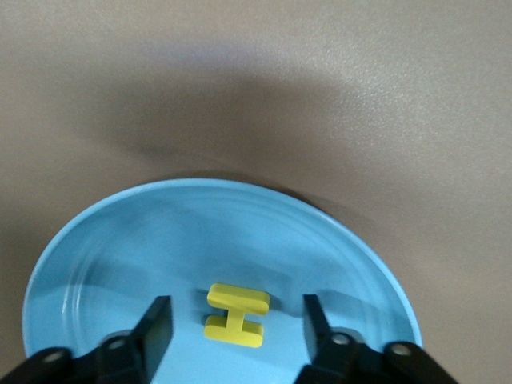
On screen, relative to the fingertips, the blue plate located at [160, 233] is higher.
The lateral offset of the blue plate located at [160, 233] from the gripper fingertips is 1.5 inches left.
